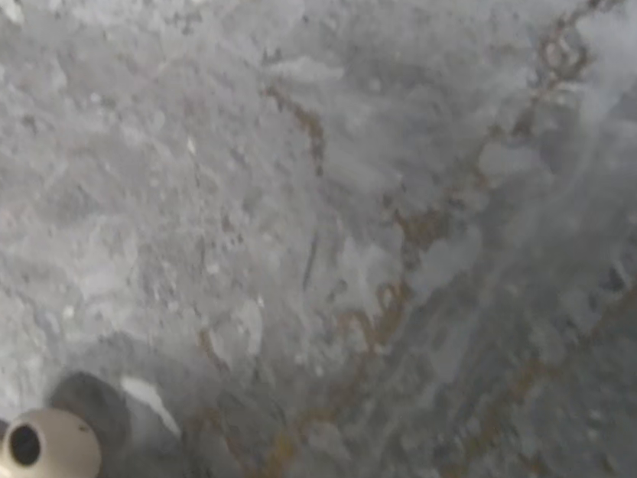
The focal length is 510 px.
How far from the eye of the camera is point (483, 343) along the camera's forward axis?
116mm

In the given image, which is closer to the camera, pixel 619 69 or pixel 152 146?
pixel 152 146

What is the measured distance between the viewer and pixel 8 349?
8.7 centimetres

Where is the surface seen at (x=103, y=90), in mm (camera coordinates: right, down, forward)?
(-43, -29, 97)

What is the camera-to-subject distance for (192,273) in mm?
99

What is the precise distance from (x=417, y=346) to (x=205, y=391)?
0.04 m

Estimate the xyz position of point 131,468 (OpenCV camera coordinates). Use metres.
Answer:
(-0.036, 0.041, 0.092)

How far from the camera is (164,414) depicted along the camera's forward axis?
0.313 feet

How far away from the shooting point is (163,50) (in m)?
0.10

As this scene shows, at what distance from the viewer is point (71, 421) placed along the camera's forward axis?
0.08m

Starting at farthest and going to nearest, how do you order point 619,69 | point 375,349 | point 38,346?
point 619,69 → point 375,349 → point 38,346

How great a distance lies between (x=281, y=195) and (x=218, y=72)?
27 millimetres

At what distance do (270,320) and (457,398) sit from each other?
3.9 centimetres

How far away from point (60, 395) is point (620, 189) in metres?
0.12

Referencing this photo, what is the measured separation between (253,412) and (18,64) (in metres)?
0.08

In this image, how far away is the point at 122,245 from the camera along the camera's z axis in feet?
0.31

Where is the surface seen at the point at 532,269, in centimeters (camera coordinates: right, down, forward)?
(3.9, 0.6, 12.0)

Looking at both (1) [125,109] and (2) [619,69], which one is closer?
(1) [125,109]

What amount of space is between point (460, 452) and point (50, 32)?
4.46 inches

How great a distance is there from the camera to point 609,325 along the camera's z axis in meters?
0.12

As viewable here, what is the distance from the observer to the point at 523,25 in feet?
0.41

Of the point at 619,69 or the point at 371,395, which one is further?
the point at 619,69

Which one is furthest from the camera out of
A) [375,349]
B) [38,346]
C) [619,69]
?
[619,69]
